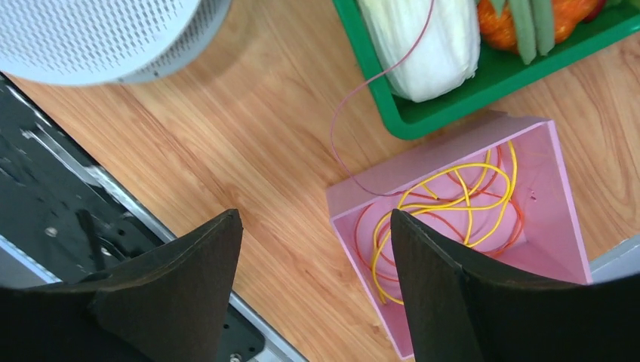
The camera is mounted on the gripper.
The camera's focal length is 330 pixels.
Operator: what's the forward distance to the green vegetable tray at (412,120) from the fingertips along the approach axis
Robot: Around 0.098 m to go.
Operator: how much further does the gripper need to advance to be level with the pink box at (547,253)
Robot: 0.056 m in the pointing direction.
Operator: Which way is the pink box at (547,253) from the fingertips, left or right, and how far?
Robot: Just about 0.218 m to the right.
